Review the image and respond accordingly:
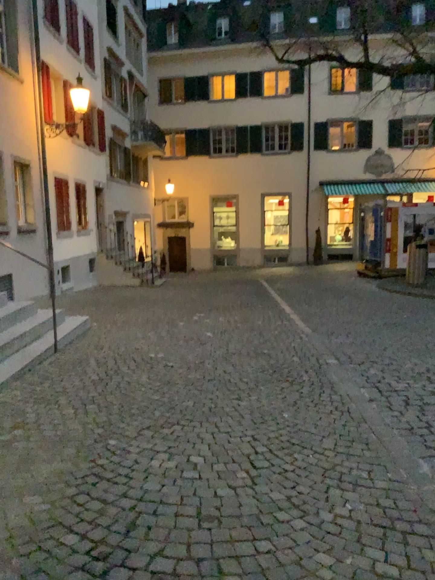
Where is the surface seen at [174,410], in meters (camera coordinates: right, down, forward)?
(-0.35, 1.05, 3.99)

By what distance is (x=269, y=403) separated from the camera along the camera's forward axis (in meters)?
4.22

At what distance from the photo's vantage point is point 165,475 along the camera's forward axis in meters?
2.86

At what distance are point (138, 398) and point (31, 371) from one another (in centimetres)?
132

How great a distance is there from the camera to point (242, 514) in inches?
98.3

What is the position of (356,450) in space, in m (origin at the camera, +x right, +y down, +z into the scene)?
(0.96, 1.16, 3.34)

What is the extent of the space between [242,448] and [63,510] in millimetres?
1269

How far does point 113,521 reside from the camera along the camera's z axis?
2.38 meters

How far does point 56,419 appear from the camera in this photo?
3701 millimetres

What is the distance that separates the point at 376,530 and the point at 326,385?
2302 millimetres

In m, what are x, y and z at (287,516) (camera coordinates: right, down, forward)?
(0.37, 1.21, 2.51)

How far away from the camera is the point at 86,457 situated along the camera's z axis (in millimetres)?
3062

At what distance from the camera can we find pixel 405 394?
4.42 metres

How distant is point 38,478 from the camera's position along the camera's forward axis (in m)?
2.78

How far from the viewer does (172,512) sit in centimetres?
248
